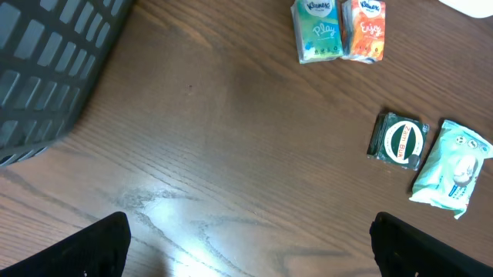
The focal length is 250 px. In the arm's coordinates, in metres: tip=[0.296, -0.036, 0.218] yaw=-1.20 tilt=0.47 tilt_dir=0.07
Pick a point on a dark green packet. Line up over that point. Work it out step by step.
Dark green packet: pixel (397, 141)
Where the gripper would land: (221, 163)
Error right in the image ≈ 0.227 m
Error up in the image ≈ 0.030 m
Image right, in the arm's axes = (cos(yaw), sin(yaw)) = (cos(-1.20), sin(-1.20)) = (0.362, -0.932)
Image up, in the arm's axes = (-sin(yaw), cos(yaw)) = (0.932, 0.362)
Move = error right × image right + error up × image up = 0.227 × (0.362, -0.932) + 0.030 × (0.932, 0.362) = (0.110, -0.201) m
New position = tip + move = (0.296, -0.036) + (0.110, -0.201) = (0.406, -0.237) m
Distance to move = √(0.110² + (-0.201)²) = 0.229 m
Lined up to begin with (within 0.02 m)? 0.229 ≥ 0.02, so no
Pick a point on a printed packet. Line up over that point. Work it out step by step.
Printed packet: pixel (363, 11)
Where the gripper would land: (221, 163)
Error right in the image ≈ 0.169 m
Error up in the image ≈ 0.187 m
Image right, in the arm's axes = (cos(yaw), sin(yaw)) = (cos(-1.20), sin(-1.20)) = (0.362, -0.932)
Image up, in the arm's axes = (-sin(yaw), cos(yaw)) = (0.932, 0.362)
Move = error right × image right + error up × image up = 0.169 × (0.362, -0.932) + 0.187 × (0.932, 0.362) = (0.235, -0.090) m
New position = tip + move = (0.296, -0.036) + (0.235, -0.090) = (0.531, -0.126) m
Distance to move = √(0.235² + (-0.090)²) = 0.252 m
Lined up to begin with (within 0.02 m)? 0.252 ≥ 0.02, so no
